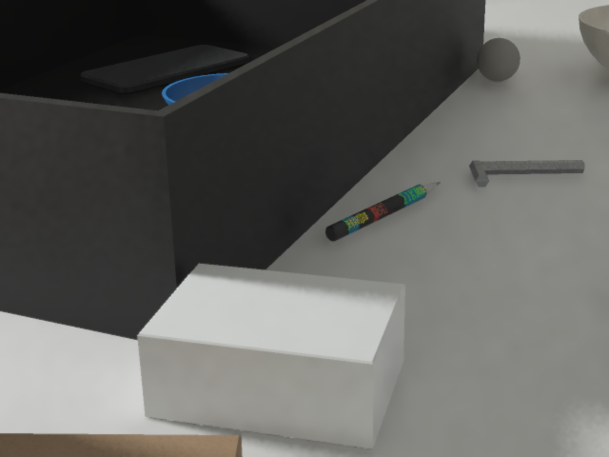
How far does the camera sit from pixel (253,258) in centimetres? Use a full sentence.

Pixel (253,258) is at a depth of 57.1 cm.

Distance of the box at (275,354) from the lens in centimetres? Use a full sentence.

The box at (275,354) lies at roughly 42.1 cm from the camera.

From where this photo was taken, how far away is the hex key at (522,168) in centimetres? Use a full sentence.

The hex key at (522,168) lies at roughly 72.2 cm from the camera.

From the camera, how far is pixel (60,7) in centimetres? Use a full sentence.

The estimated depth of pixel (60,7) from the camera is 101.4 cm.

